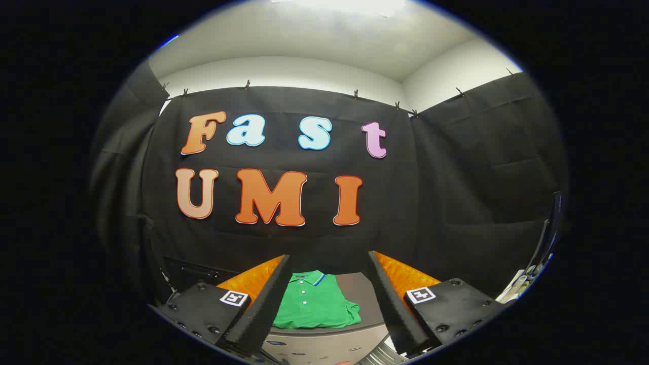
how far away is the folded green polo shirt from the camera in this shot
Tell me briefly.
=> About 15.7 inches.
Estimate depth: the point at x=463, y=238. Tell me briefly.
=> Estimated at 31.5 inches.
